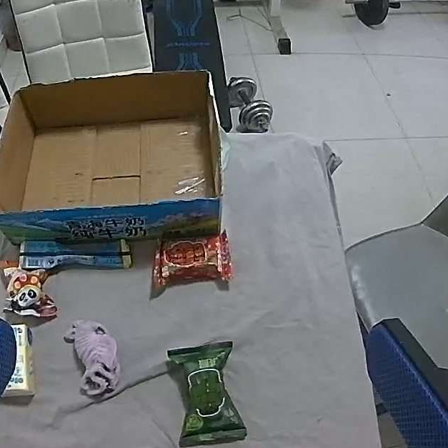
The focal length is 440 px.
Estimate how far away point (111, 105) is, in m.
0.747
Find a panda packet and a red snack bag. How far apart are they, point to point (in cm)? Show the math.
Panda packet: pixel (29, 288), depth ≈ 58.1 cm
Red snack bag: pixel (191, 259), depth ≈ 60.6 cm
Gap in the image plane ≈ 23.1 cm
Depth gap = 60.6 - 58.1 = 2.5 cm
Distance = sqrt(gap in the image plane^2 + depth gap^2) = sqrt(23.1^2 + 2.5^2) = 23.2 cm
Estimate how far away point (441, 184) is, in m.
1.541
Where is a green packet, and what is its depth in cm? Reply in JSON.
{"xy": [206, 393], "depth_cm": 48.9}
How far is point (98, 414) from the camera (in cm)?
50.6
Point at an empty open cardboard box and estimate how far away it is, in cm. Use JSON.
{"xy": [115, 156], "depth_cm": 73.9}
